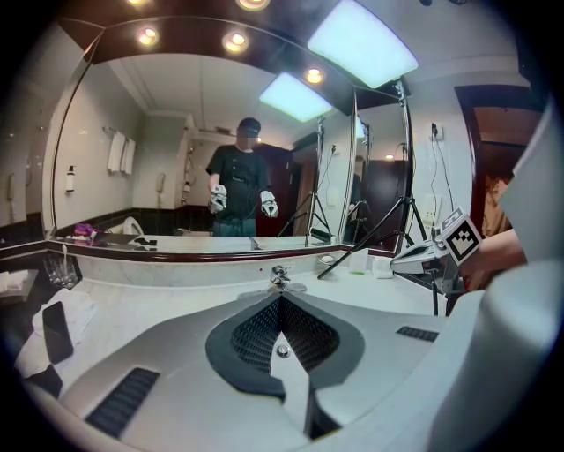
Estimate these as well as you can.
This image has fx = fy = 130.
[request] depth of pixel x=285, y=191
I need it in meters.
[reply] 1.996 m
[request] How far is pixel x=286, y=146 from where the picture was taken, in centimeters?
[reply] 181.3 cm
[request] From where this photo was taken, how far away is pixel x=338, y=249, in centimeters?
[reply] 69.4 cm
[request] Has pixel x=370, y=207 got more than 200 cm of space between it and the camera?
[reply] nope
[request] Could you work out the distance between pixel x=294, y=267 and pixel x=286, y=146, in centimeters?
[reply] 184.1 cm
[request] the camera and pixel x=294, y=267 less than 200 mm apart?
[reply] nope
